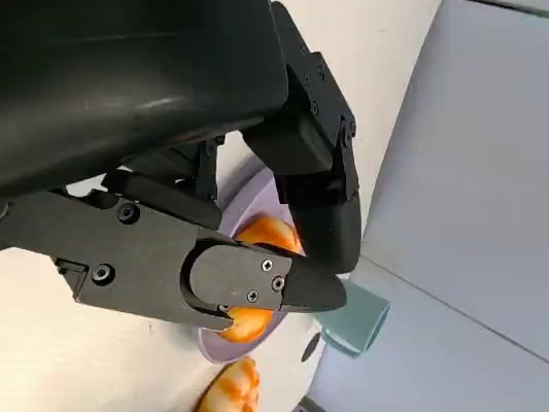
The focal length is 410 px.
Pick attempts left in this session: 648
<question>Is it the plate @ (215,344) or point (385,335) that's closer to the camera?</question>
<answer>plate @ (215,344)</answer>
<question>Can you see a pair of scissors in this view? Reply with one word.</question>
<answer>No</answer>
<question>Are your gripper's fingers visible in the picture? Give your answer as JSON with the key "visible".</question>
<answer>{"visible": true}</answer>
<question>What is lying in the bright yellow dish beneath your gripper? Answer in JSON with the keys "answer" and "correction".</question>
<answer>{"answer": "orange-brown, bread-like food", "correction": "the dish is light purple, not bright yellow"}</answer>
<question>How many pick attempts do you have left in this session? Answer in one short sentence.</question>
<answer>I have 648 pick attempts left in this session.</answer>
